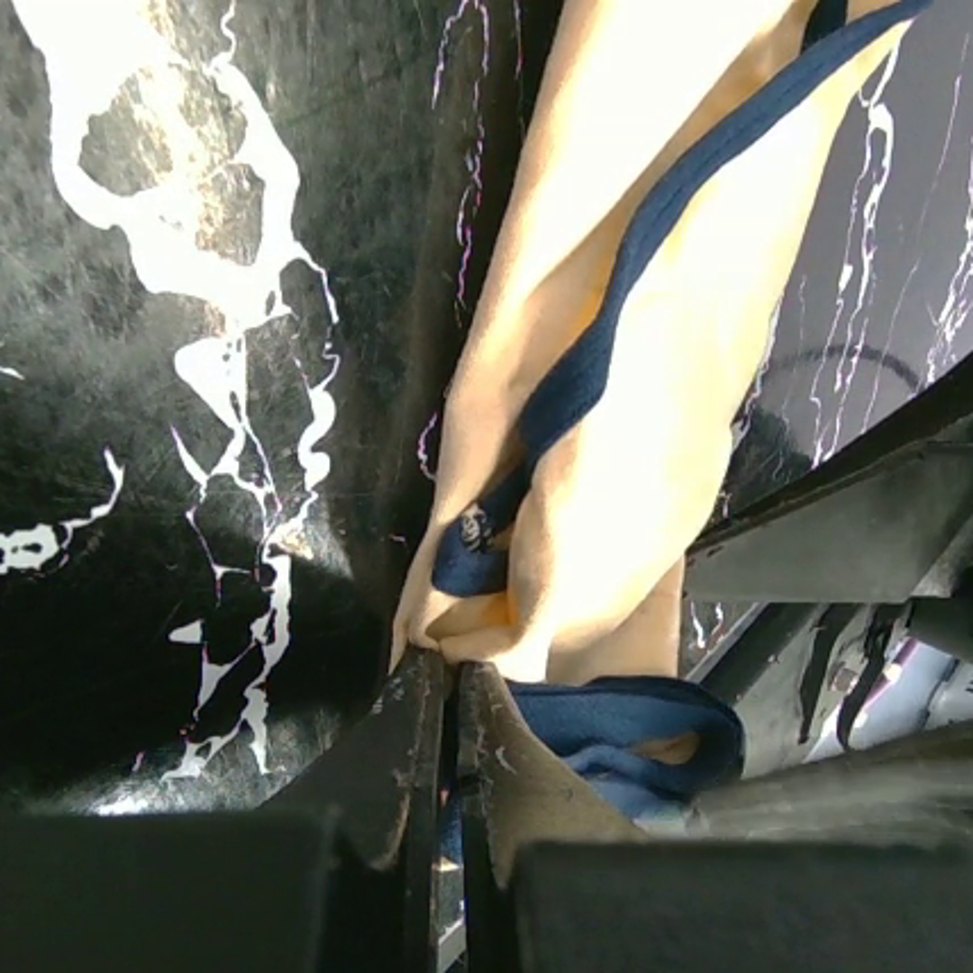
Checking alignment with the cloth at (687, 114): does the arm go left or right? right
How far forward of the tool tip is the cloth at (687, 114), along the tool axis? I need it in cm. Round it. Number only. 5
